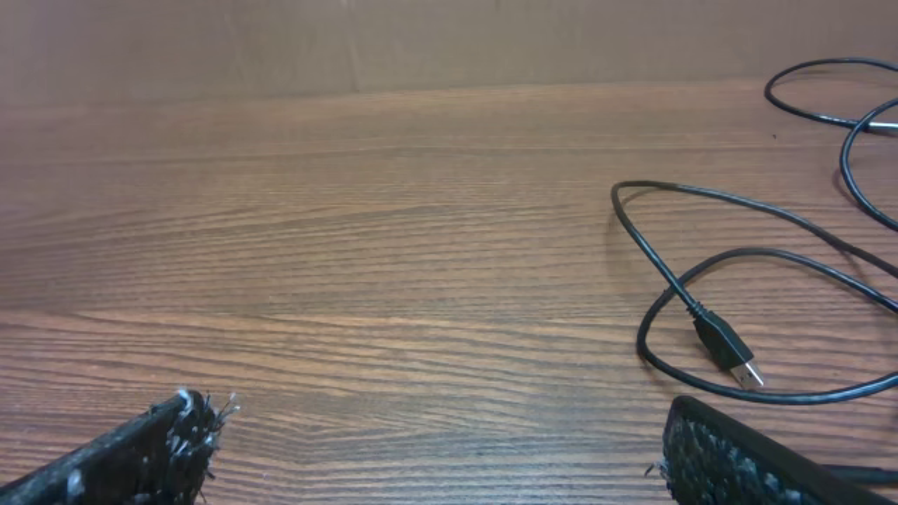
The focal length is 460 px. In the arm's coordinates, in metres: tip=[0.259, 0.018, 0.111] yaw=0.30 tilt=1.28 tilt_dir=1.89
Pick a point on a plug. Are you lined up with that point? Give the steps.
Plug: at (731, 352)
Going straight down, the gripper lands: below the image
Error right in the image ≈ 0.139 m
Error up in the image ≈ 0.092 m
Image right, in the arm's axes = (cos(yaw), sin(yaw)) = (cos(0.30), sin(0.30)) = (0.955, 0.296)
Image up, in the arm's axes = (-sin(yaw), cos(yaw)) = (-0.296, 0.955)
Move = error right × image right + error up × image up = 0.139 × (0.955, 0.296) + 0.092 × (-0.296, 0.955) = (0.106, 0.129) m
Goal = tip + move = (0.259, 0.018) + (0.106, 0.129) = (0.365, 0.147) m
Length of the move = √(0.106² + 0.129²) = 0.167 m
Lined up (within 0.02 m)? 0.167 ≥ 0.02, so no
